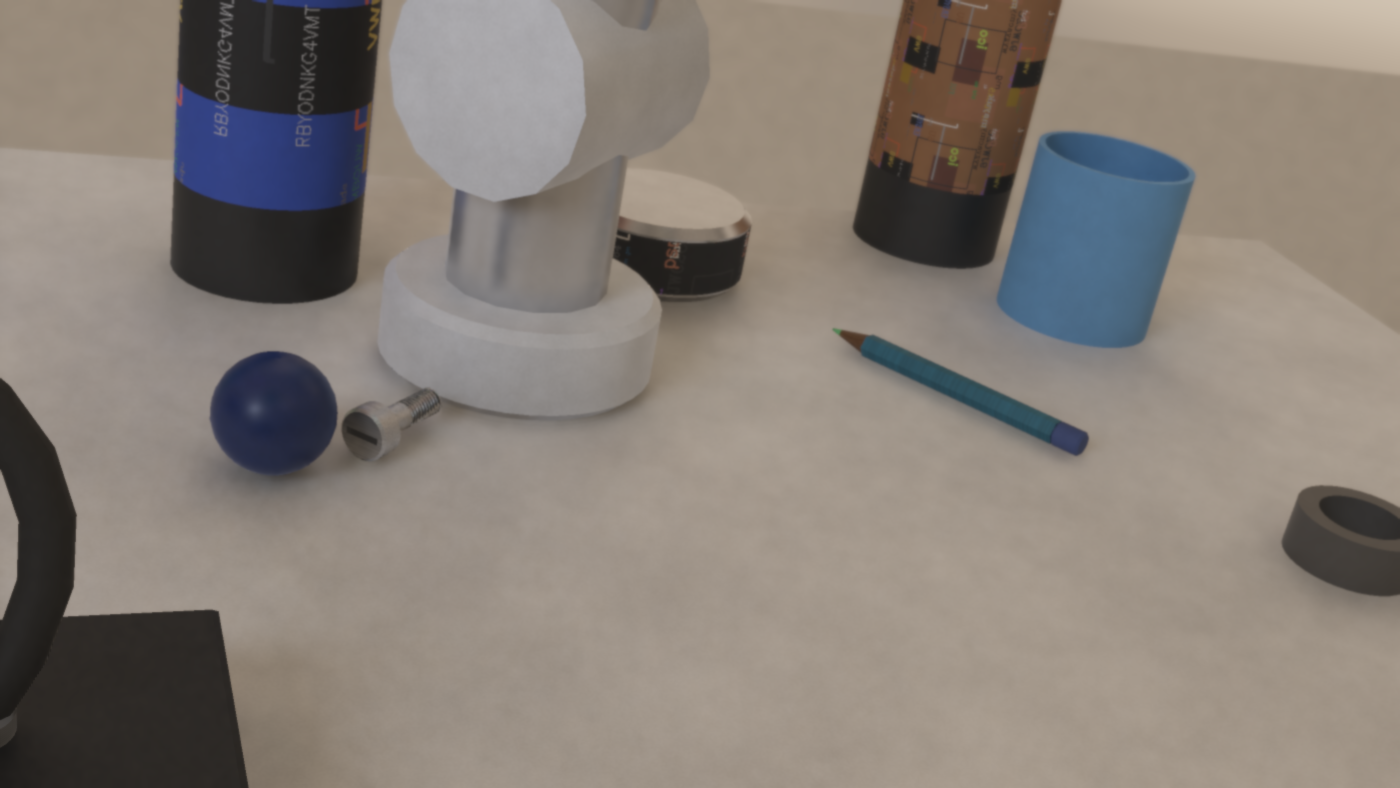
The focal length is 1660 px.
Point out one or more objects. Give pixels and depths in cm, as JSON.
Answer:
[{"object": "mug", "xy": [1094, 238], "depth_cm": 75.4}, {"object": "pencil", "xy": [969, 392], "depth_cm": 68.4}]

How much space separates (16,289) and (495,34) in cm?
22.2

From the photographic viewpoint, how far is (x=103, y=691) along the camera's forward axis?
38.0 centimetres

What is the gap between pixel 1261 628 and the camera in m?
0.563

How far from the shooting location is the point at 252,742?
1.382ft

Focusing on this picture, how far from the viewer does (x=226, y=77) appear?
2.043 ft

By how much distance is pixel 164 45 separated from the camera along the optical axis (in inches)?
145.33

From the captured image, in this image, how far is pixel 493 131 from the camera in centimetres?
57.0

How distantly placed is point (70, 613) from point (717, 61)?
409.1cm

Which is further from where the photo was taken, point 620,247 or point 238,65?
point 620,247

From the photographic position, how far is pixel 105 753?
0.361m

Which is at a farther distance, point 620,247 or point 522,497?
point 620,247

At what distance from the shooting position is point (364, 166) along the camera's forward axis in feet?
2.203

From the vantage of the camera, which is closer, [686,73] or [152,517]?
[152,517]

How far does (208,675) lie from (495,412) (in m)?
0.224

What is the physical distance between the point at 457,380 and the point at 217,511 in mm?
112

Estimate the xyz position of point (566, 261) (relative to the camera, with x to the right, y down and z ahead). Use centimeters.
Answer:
(-4.9, -4.8, 60.5)

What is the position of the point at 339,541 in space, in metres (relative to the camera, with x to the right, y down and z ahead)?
(-0.112, 0.046, 0.513)
